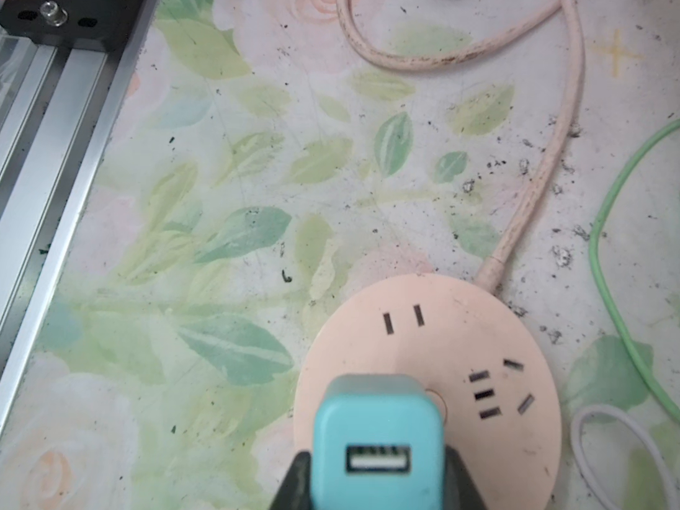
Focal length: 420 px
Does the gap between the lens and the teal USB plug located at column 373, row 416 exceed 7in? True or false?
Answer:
False.
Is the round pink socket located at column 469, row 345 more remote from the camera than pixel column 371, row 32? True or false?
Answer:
False.
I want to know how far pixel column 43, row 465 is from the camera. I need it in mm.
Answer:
192
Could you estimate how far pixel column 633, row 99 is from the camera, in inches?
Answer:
8.5
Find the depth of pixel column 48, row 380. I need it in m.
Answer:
0.201
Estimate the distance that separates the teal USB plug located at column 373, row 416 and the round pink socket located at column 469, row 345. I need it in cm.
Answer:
9.6
